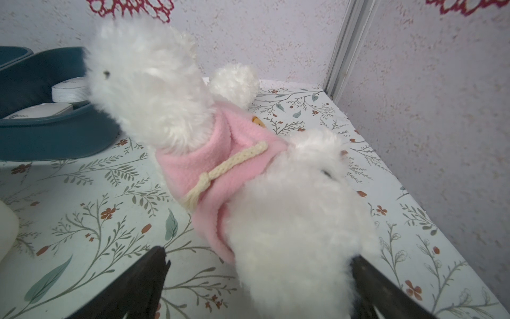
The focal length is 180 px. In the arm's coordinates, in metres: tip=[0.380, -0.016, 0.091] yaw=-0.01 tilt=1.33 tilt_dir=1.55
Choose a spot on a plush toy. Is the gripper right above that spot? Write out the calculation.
Plush toy: at (154, 91)
Where the gripper would land: (249, 301)
Error right in the picture ≈ -0.050 m
Error up in the picture ≈ 0.043 m
Picture right, in the arm's axes = (cos(yaw), sin(yaw)) = (cos(-0.01), sin(-0.01)) = (1.000, -0.010)
Picture up, in the arm's axes = (-sin(yaw), cos(yaw)) = (0.010, 1.000)
Move = error right × picture right + error up × picture up = -0.050 × (1.000, -0.010) + 0.043 × (0.010, 1.000) = (-0.050, 0.043) m
Target = tip + move = (0.380, -0.016) + (-0.050, 0.043) = (0.330, 0.027) m
Distance to move = √((-0.050)² + 0.043²) = 0.066 m
Lined up (within 0.02 m)? 0.066 ≥ 0.02, so no
